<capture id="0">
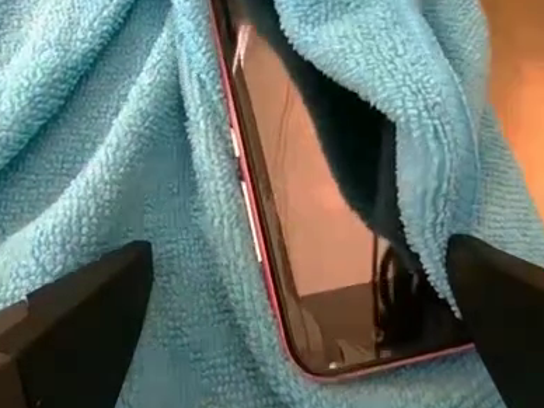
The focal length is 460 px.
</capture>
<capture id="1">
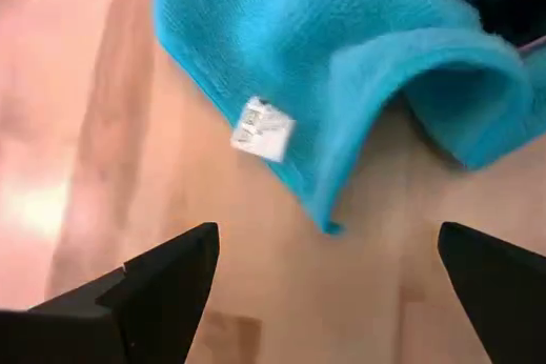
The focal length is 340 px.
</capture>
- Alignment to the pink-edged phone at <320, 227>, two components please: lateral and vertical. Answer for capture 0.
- 0.2 inches right, then 0.3 inches up
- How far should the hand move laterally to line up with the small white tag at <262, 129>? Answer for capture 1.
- 1.0 inches left
